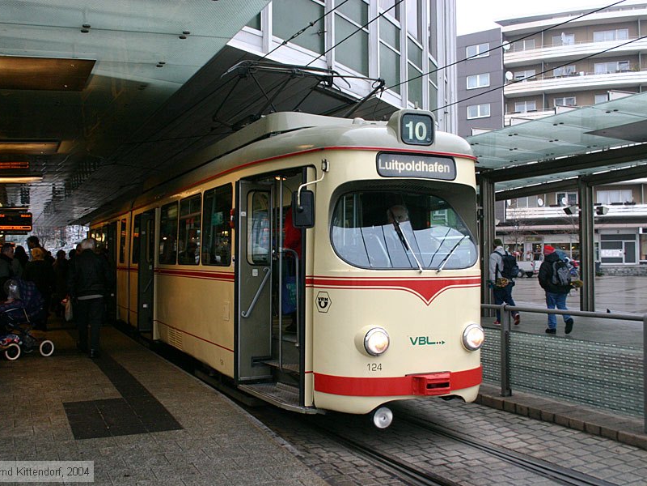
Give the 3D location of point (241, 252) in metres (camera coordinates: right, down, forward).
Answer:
(-0.95, 0.11, 7.73)

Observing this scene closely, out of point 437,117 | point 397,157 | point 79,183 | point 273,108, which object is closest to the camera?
point 397,157

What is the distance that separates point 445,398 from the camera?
6.79 metres

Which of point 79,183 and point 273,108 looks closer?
point 273,108

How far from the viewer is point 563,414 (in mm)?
7342

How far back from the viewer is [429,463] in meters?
6.05

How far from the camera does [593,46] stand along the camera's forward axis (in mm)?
55045

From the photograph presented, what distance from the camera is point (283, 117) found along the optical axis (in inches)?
301

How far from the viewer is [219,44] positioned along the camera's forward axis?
10.2 m

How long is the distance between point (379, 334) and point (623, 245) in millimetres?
51833

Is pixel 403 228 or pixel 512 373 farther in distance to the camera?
pixel 512 373

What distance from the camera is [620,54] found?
55661mm

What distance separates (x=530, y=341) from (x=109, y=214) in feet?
39.4

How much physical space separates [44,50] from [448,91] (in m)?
17.8

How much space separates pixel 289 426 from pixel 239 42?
741 cm

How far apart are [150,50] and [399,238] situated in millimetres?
5563

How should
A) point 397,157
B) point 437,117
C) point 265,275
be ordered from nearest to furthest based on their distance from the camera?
point 397,157
point 265,275
point 437,117

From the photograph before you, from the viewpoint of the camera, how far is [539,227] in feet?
182

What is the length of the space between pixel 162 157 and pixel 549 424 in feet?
58.4

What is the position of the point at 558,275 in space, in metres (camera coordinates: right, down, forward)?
(4.68, 0.65, 13.32)

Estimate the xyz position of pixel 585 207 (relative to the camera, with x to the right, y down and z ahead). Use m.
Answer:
(6.35, -0.85, 16.20)

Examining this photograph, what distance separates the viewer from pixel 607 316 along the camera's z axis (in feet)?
22.8

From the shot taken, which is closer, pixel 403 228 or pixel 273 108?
pixel 403 228
